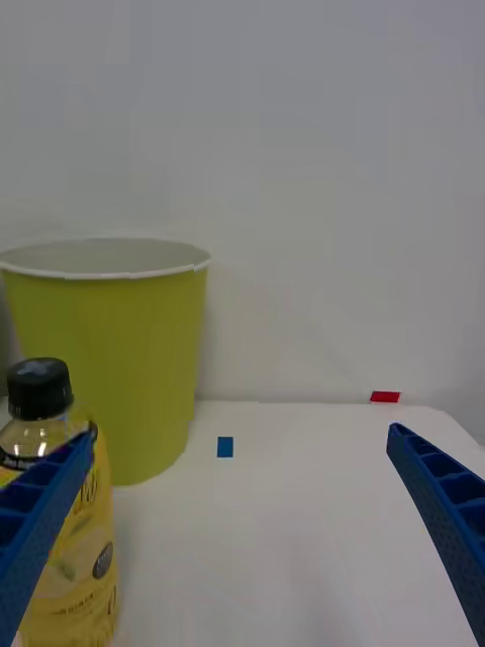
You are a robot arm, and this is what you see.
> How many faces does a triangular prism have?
Five faces
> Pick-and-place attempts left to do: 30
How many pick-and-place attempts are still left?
30 attempts
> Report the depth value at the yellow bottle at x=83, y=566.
Roughly 22.7 centimeters.
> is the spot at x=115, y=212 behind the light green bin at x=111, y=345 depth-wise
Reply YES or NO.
YES.
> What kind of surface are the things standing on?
A plain white tabletop
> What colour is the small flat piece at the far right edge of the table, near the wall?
It is red.
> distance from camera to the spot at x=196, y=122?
Its depth is about 43.4 centimeters.
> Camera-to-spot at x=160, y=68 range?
Its depth is about 41.3 centimeters.
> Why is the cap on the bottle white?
The bottle's cap is actually black, not white.
